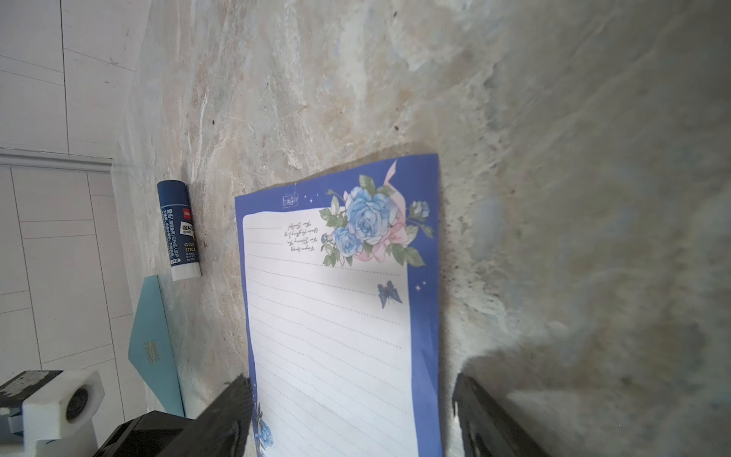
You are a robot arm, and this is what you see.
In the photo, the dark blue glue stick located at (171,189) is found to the left of the gripper.
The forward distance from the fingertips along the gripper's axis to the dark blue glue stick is 20.0 cm.
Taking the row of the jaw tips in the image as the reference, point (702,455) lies below it.
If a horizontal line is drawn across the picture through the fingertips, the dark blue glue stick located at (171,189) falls above it.
